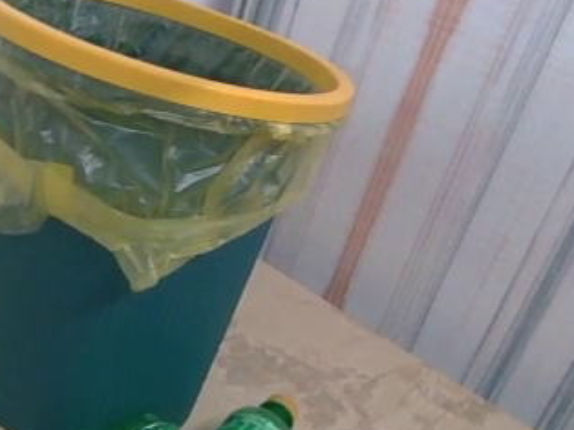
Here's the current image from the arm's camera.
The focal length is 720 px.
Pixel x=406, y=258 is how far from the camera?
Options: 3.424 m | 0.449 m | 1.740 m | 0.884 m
0.884 m
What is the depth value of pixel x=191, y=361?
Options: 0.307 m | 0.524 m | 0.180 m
0.524 m
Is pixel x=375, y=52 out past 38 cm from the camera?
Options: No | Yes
Yes
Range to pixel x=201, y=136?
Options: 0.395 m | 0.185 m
0.395 m
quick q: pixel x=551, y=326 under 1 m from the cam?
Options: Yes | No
Yes
